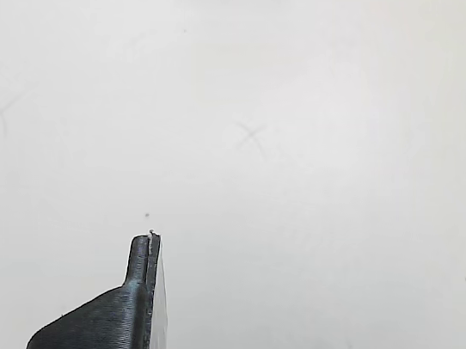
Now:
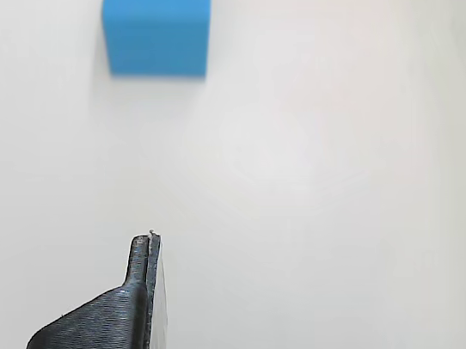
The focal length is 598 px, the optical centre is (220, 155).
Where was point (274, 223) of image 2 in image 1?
[361, 121]
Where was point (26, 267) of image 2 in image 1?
[81, 142]
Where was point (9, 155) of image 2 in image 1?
[77, 25]
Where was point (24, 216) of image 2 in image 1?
[87, 87]
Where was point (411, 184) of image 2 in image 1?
out of view
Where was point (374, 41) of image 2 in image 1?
out of view
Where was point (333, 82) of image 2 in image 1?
out of view
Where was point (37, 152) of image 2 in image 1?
[109, 25]
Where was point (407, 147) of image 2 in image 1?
out of view
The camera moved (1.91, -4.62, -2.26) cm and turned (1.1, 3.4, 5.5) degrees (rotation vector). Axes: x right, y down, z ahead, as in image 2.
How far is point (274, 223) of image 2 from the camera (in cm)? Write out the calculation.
In image 1: (361, 121)
Lens distortion: small
Without the rotation = (361, 121) rotated by (-1.1, -3.4, -5.5) degrees = (321, 121)
Parallax in y = 121 - 223 = -102 px
Pixels from centre = 121 - 155 = -34 px
Depth = (focal length · move down - pixels from centre · move ahead) / parallax = (598 · (-4.62) - (-34) · (-2.26)) / (-102) = (-2762.76 - 76.84) / (-102) = -2839.6 / (-102) = 27.8 cm
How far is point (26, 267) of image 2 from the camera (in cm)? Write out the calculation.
In image 1: (81, 142)
Lens distortion: too large to triangulate
Depth ≈ 25.2 cm
